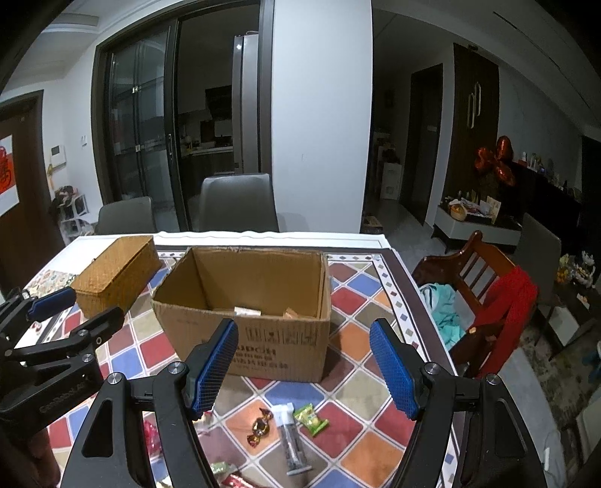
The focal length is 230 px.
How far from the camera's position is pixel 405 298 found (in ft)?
1.594

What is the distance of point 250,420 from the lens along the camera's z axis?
0.265m

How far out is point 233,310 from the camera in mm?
432

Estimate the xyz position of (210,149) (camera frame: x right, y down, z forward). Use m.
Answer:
(-1.414, -1.650, 3.045)

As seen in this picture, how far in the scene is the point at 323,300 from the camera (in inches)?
12.01

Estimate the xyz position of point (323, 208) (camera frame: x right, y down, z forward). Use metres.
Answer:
(0.132, -0.331, 1.509)

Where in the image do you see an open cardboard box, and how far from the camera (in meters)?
(248, 297), 0.415 meters

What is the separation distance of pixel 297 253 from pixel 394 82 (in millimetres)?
4008

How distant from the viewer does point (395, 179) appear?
3.278m

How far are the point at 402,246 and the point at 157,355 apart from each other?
88.66 inches

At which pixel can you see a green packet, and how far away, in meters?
[310,419], 0.260 meters

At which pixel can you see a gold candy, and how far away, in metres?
(261, 428), 0.242 metres

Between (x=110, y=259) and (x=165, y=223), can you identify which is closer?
(x=110, y=259)

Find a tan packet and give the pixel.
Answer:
(291, 314)

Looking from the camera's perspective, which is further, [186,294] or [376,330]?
[186,294]

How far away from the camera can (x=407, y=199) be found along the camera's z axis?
317.1cm

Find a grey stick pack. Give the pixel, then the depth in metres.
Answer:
[289, 437], 0.231 metres

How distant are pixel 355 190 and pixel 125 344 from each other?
4.703ft

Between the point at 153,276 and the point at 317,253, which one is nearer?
the point at 317,253

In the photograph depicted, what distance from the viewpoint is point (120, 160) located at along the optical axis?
4.487 feet

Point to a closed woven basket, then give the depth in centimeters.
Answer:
(117,274), 38.7 centimeters

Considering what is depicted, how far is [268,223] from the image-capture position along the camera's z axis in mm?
1123

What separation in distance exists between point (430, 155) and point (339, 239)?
249.7 centimetres
